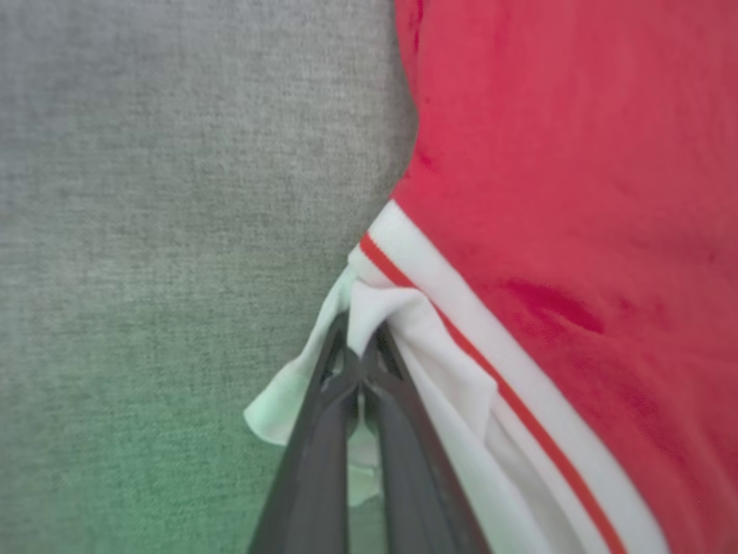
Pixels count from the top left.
From where this photo was taken, how far away is point (290, 335)? Give it in cm. A rough figure will do. Spell it out.
ten centimetres

Checking: how far is point (245, 91) from my camera right now? Give it in cm. A rough figure will do. Spell it out.
nine centimetres

how far away is point (52, 275) from the camera in this shot
Give it in cm. A rough figure will do. Spell it out.
eight centimetres

